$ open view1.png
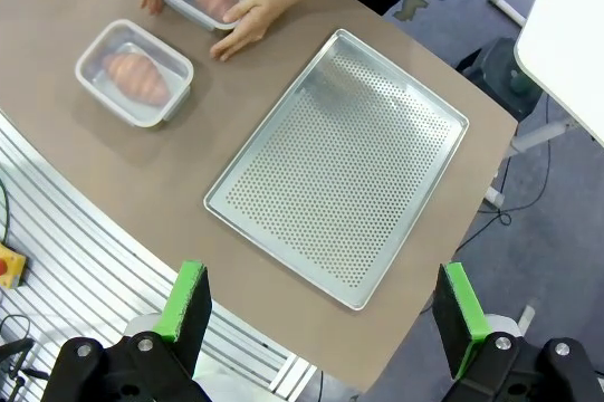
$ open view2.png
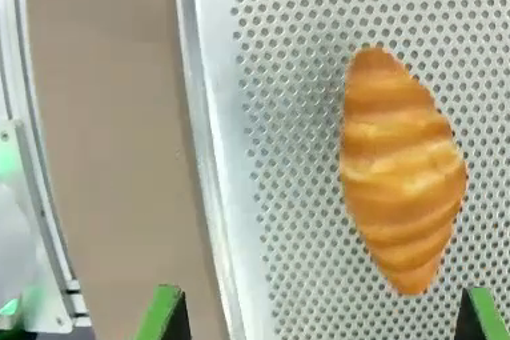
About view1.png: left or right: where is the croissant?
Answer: left
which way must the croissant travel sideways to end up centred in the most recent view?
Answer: left
